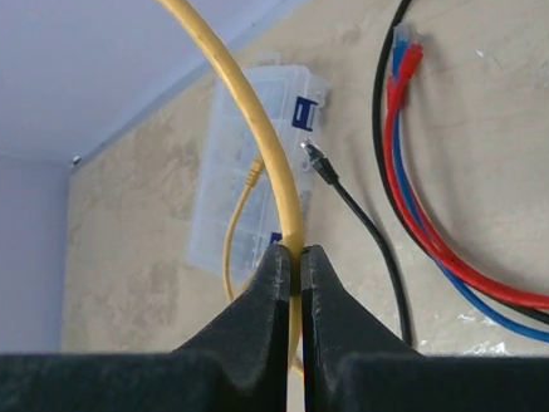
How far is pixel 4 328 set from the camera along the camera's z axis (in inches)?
36.81

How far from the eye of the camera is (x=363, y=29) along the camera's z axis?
1.541 ft

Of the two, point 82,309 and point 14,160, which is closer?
point 82,309

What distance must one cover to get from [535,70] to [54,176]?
91.4cm

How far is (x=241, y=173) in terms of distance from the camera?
0.521 meters

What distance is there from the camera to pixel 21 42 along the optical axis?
65.4 cm

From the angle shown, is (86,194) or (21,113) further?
(86,194)

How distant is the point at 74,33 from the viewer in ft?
2.083

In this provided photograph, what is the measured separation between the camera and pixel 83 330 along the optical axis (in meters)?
0.875

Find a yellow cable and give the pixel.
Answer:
[294, 245]

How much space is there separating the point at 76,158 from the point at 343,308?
1.011m

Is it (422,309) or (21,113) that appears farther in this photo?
(21,113)

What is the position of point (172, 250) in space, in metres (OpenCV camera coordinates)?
(-0.125, 0.055, 0.684)

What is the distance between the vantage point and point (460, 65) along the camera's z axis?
1.275ft

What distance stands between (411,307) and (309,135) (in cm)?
17.5

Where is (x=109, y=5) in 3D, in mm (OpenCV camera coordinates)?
(-175, -214, 586)

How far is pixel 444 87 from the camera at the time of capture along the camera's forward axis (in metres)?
0.397

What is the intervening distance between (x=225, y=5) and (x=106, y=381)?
60.4 cm
